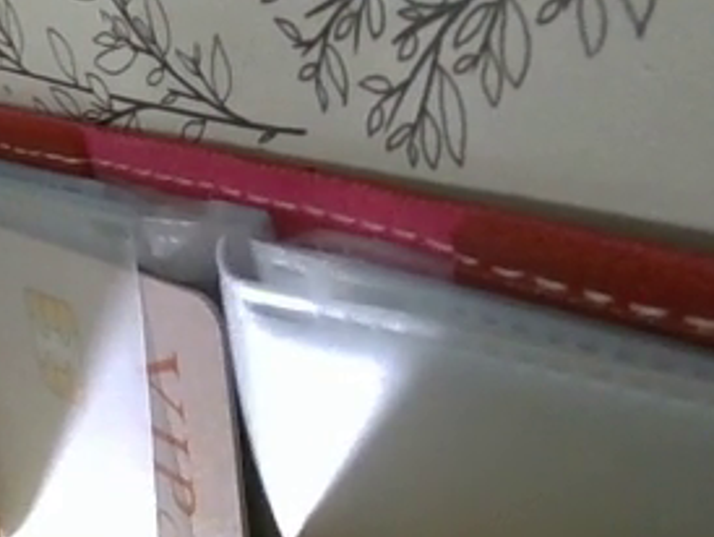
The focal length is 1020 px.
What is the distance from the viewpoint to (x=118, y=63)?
0.09 meters

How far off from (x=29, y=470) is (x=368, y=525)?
0.183ft

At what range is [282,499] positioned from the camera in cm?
8.6

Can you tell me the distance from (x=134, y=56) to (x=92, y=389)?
35 mm

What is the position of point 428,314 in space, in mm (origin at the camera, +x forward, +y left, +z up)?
(69, -5, -3)

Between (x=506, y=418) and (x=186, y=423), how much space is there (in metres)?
0.03

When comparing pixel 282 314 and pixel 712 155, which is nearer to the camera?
pixel 712 155

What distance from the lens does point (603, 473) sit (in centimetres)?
6.5

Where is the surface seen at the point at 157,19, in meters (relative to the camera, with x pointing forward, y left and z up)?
(0.082, 0.016, 0.020)

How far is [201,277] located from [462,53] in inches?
1.19

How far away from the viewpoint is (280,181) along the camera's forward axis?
0.08 m

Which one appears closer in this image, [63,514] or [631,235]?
[631,235]

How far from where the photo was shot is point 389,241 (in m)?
0.07

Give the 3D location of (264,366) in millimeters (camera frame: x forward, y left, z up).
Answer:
(81, 7, -8)

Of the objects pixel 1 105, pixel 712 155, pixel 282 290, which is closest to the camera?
pixel 712 155

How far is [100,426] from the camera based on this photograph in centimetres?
10.2

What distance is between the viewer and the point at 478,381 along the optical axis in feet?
0.22

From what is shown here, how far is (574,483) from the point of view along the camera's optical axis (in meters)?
0.07

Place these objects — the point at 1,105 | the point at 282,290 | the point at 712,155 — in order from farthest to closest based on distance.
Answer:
the point at 1,105
the point at 282,290
the point at 712,155

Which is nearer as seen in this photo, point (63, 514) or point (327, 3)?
point (327, 3)

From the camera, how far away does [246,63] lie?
77 millimetres

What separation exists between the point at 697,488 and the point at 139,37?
0.180ft
